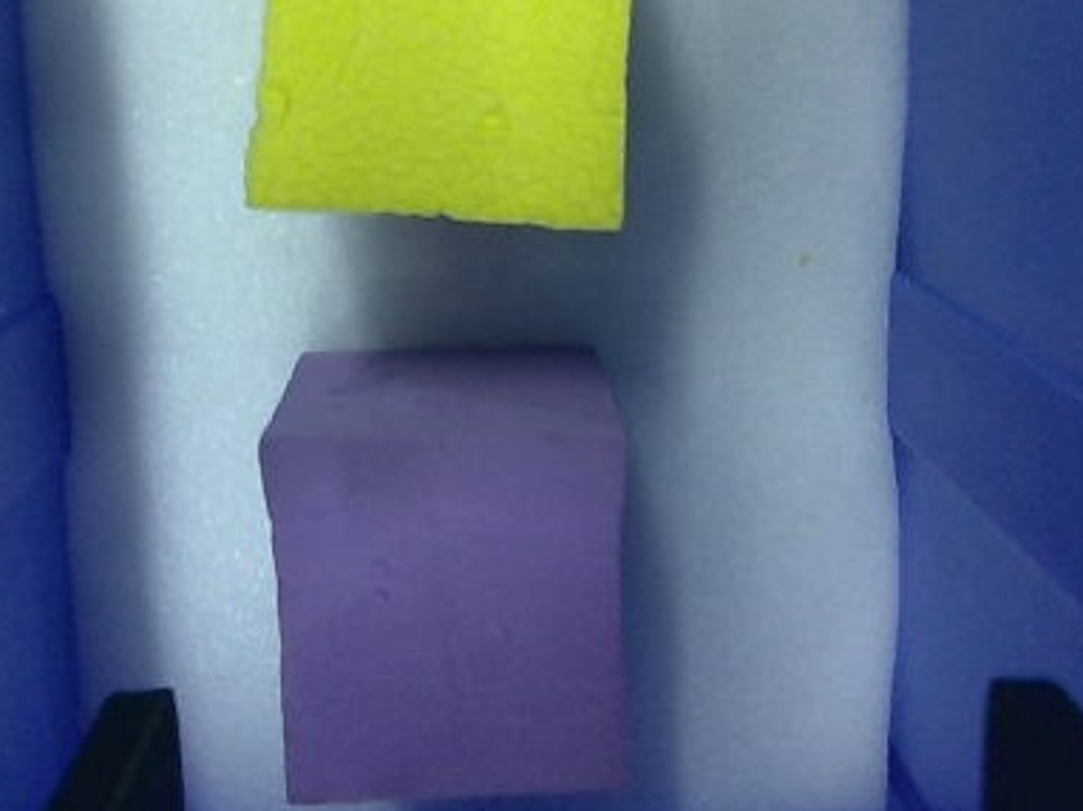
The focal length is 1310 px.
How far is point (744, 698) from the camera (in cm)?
27.6
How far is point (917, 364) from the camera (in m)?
0.25
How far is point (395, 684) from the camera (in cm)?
21.6
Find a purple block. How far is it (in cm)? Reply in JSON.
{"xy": [446, 486], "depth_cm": 21.0}
